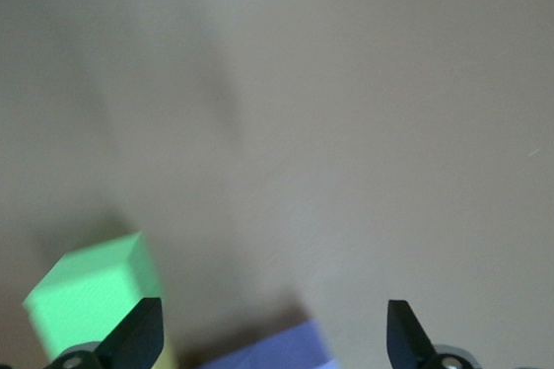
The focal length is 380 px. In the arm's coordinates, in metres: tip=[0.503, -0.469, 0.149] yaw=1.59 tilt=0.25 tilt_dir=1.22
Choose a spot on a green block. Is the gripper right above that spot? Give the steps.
Green block: at (97, 283)
Where the gripper would land: (242, 220)
Gap right in the picture ≈ -0.096 m
Gap up in the picture ≈ -0.014 m
Picture right, in the arm's axes = (cos(yaw), sin(yaw)) = (cos(1.59), sin(1.59)) = (-0.019, 1.000)
Picture up, in the arm's axes = (-sin(yaw), cos(yaw)) = (-1.000, -0.019)
Move = gap right * picture right + gap up * picture up = -0.096 * (-0.019, 1.000) + (-0.014) * (-1.000, -0.019) = (0.016, -0.096) m
New position = tip + move = (0.503, -0.469) + (0.016, -0.096) = (0.519, -0.565) m
Length of the move = sqrt(0.016^2 + (-0.096)^2) = 0.097 m
Lined up (within 0.02 m)? 0.097 >= 0.02, so no
